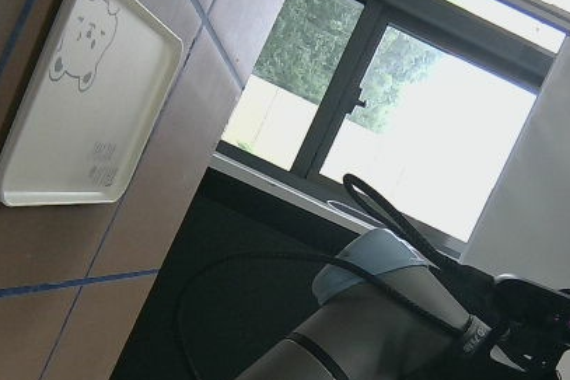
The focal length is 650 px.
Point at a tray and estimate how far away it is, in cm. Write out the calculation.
Location: (107, 69)
Edges: (51, 203), (135, 0)
Apparent span = sqrt((135 - 51)^2 + (203 - 0)^2) = 220 px
Actual span: about 22.2 cm
Distance from the camera = focal length * actual span / apparent span = 650 * 22.2 / 220 = 65.6 cm
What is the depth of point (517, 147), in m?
2.44
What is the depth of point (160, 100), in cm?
83.7
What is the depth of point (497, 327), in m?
0.40
